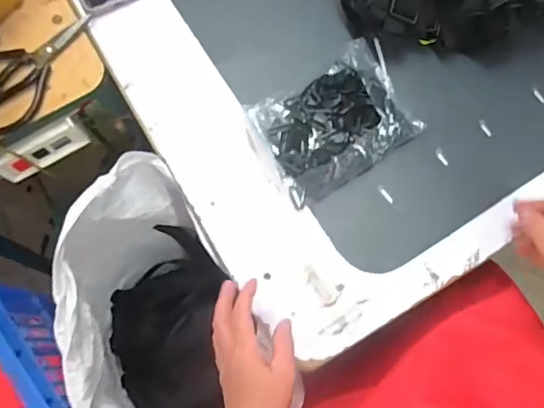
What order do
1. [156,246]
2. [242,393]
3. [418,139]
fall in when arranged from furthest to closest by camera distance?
[156,246], [418,139], [242,393]

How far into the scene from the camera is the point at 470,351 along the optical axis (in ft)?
1.70

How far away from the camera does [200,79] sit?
652mm

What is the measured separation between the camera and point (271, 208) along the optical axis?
0.60m

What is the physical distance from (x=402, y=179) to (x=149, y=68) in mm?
328

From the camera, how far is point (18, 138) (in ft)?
2.16

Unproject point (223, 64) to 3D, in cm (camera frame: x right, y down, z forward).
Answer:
(-5.4, -16.8, 65.7)

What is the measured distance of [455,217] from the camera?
1.943 feet

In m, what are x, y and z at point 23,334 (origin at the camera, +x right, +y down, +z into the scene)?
(-0.359, 0.193, 0.827)

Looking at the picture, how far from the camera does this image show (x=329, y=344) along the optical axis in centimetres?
55.7

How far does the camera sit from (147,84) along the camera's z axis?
2.153ft

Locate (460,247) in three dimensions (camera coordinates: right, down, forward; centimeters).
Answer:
(20.8, 4.8, 56.6)

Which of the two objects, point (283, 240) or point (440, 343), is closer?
point (440, 343)

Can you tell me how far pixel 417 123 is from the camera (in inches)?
23.19

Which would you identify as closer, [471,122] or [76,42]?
[471,122]

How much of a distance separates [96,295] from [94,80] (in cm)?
31.4

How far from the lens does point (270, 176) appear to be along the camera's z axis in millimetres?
603

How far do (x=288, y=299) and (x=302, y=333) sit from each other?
0.04 meters

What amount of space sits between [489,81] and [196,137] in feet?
1.15

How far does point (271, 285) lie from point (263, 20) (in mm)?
329

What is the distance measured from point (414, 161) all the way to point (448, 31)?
15.7 cm

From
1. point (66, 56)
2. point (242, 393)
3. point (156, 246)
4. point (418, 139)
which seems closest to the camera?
point (242, 393)
